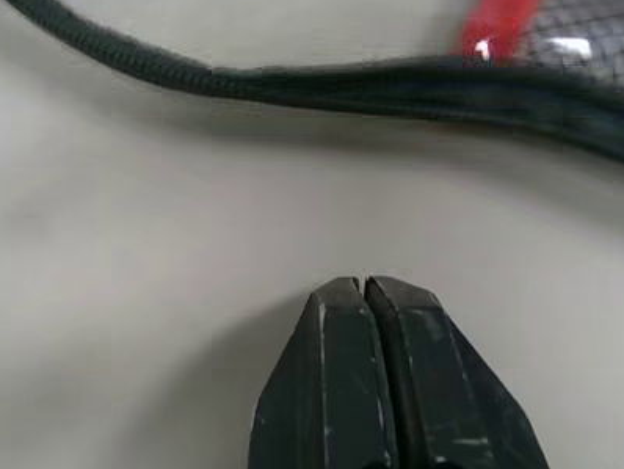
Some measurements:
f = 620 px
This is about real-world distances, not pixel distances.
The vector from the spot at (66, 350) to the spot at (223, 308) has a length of 0.03 m.
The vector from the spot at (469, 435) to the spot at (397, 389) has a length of 0.01 m.
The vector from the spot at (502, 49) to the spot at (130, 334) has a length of 0.08 m.
